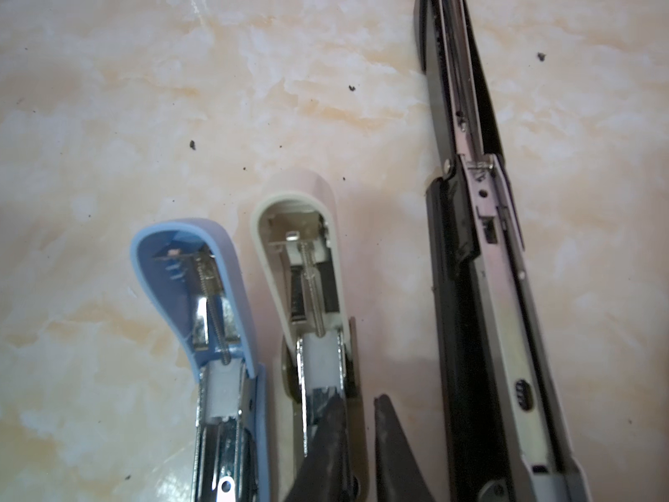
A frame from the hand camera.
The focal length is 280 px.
farther item, the spot at pixel column 149, row 377 vs the spot at pixel column 136, row 238 - the spot at pixel column 149, row 377
Euclidean the spot at pixel column 247, row 180–the spot at pixel column 149, row 377 - 9.7 cm
camera depth of the spot at pixel column 247, row 180 - 15.7 cm
distance to the spot at pixel column 430, row 195 minus distance to the spot at pixel column 459, row 337 - 2.7 cm
est. distance the spot at pixel column 430, row 195 to the spot at pixel column 459, row 337 - 6.5 cm
the spot at pixel column 563, row 51 distance to camera - 17.0 cm
